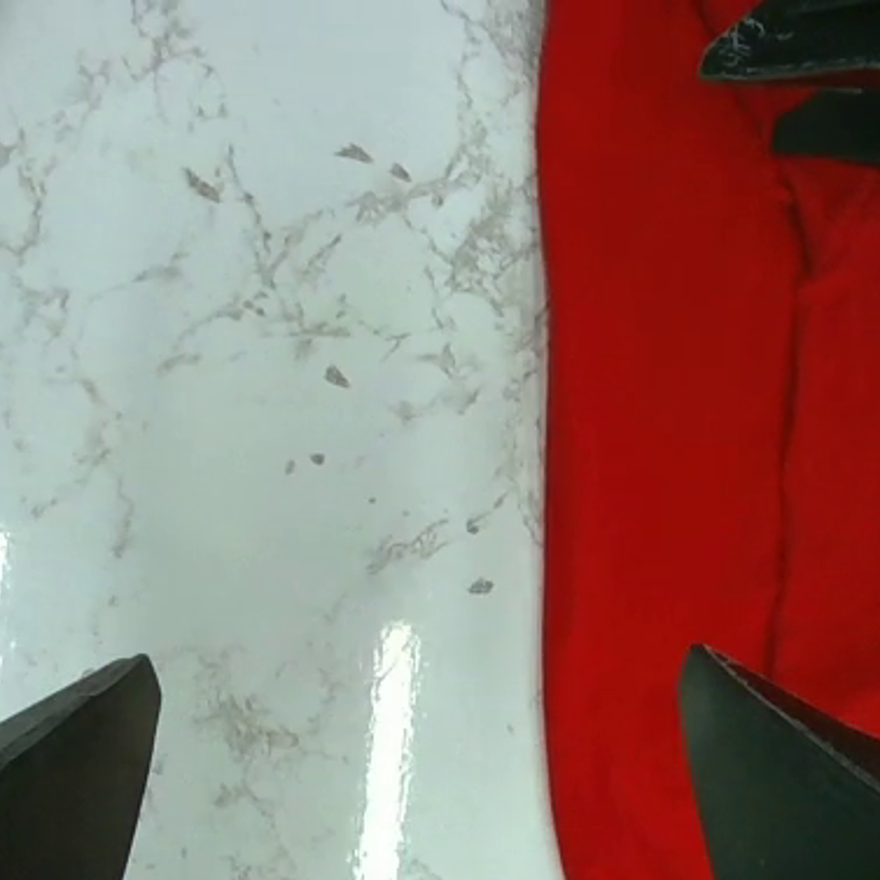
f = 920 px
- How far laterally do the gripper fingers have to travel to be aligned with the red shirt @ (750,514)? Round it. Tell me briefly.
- 15 cm right, roughly.
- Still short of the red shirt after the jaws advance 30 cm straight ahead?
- No
